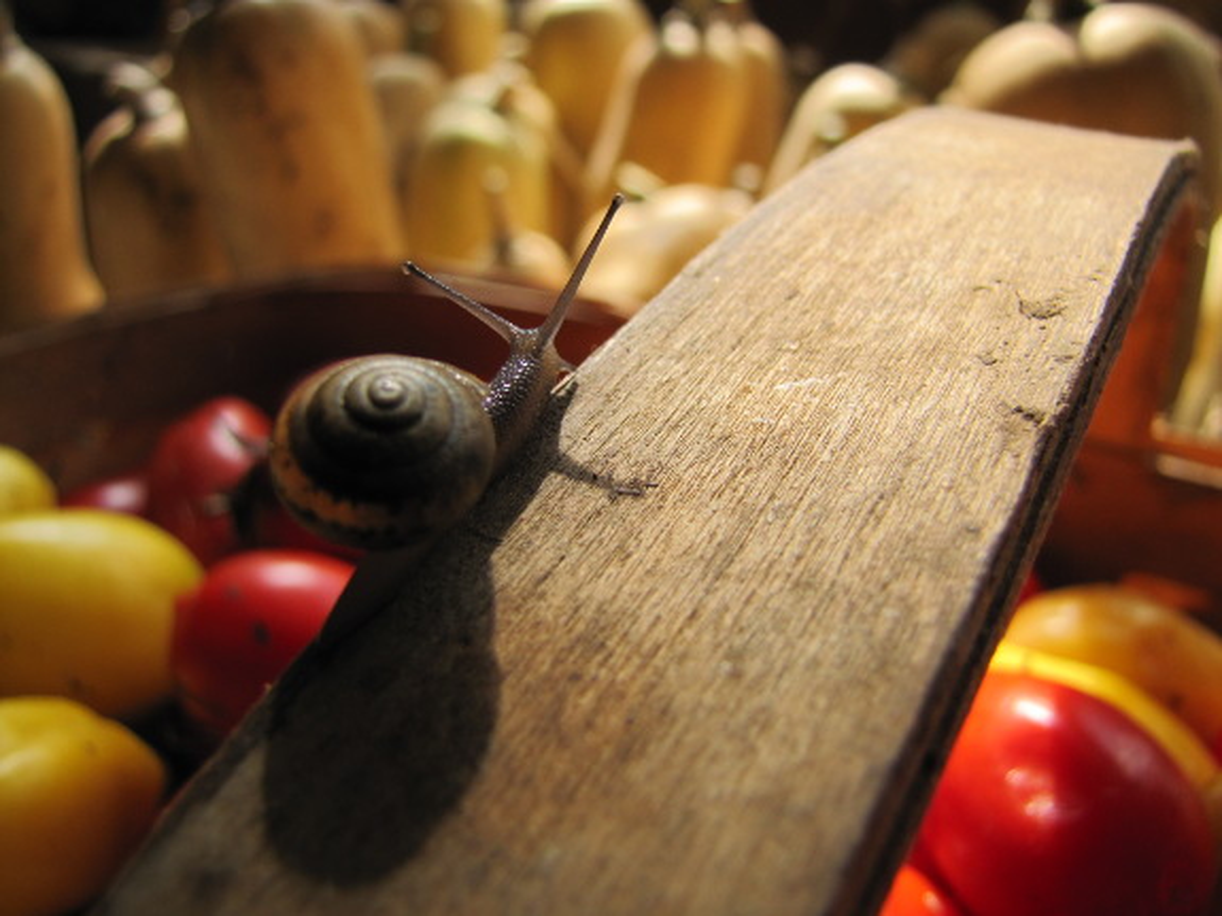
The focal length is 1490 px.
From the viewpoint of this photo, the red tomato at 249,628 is 0.277 metres away.
